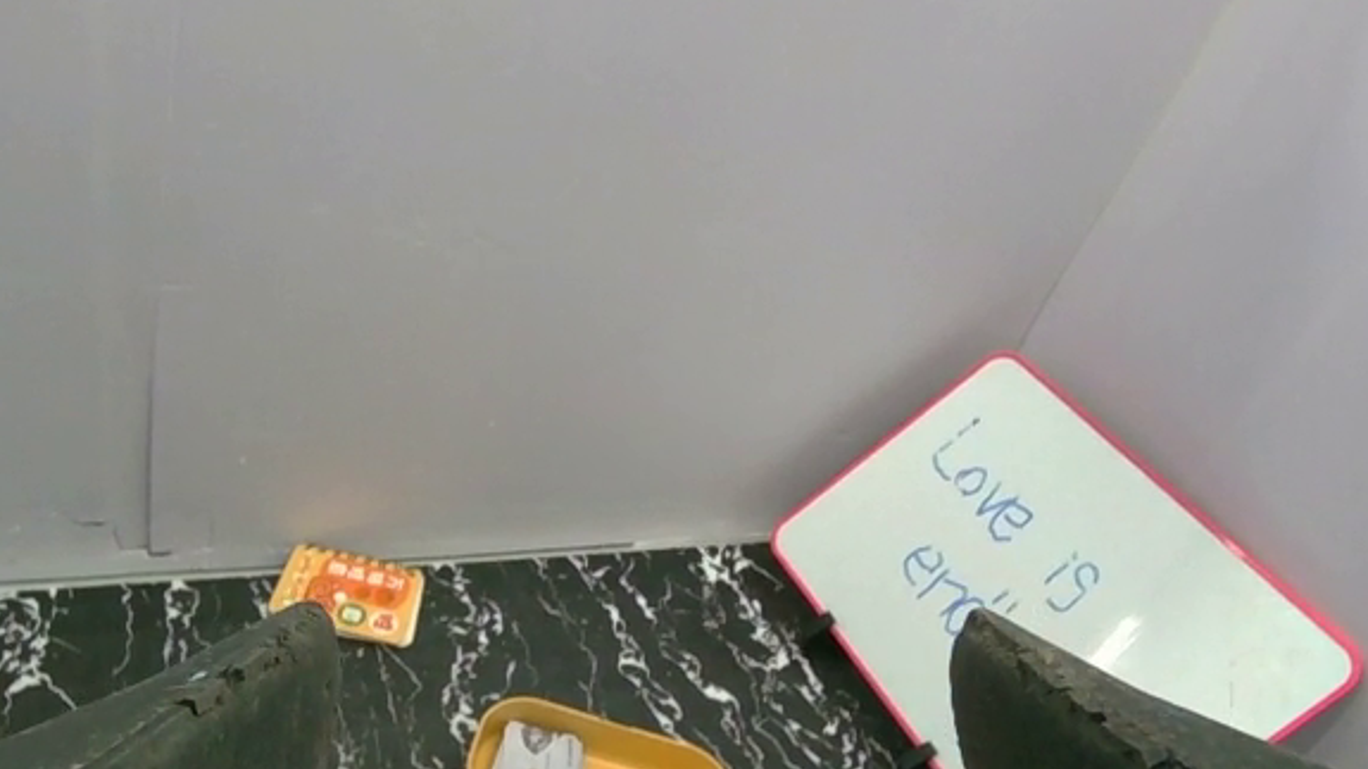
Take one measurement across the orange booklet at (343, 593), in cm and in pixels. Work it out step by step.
True size: about 11.0 cm
Edge pixels: (282, 577), (417, 613)
Size in pixels = sqrt((417 - 282)^2 + (613 - 577)^2) = 140 px
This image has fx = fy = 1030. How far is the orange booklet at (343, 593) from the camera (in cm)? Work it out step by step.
Distance = focal length * true size / size in pixels = 1030 * 11.0 / 140 = 80.9 cm
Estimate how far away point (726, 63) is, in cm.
71.7
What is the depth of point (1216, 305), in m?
0.846
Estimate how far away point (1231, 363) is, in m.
0.835
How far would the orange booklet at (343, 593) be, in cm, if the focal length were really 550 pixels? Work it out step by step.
Distance = focal length * true size / size in pixels = 550 * 11.0 / 140 = 43.2 cm
